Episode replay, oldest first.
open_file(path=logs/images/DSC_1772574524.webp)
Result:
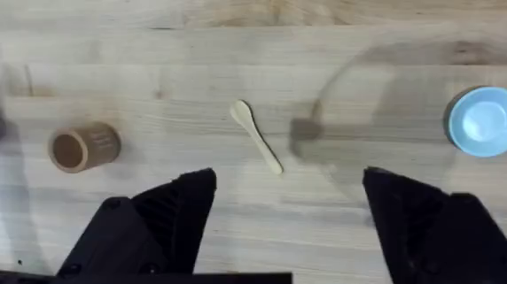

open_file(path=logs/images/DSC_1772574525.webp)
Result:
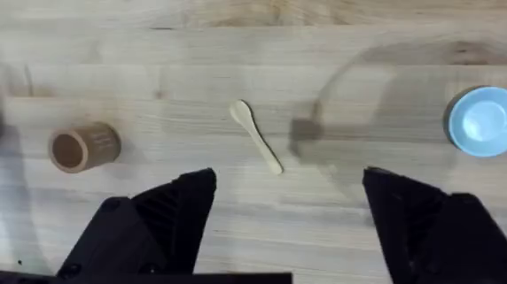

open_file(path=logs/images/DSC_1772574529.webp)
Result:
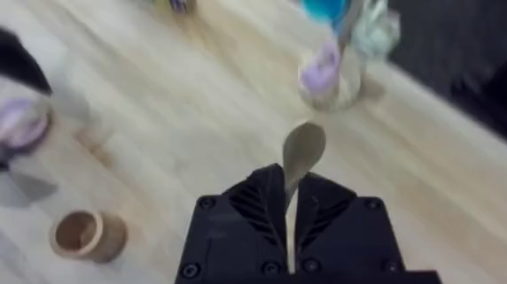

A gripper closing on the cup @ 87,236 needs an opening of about 56 millimetres.
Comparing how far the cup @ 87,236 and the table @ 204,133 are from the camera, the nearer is the cup.
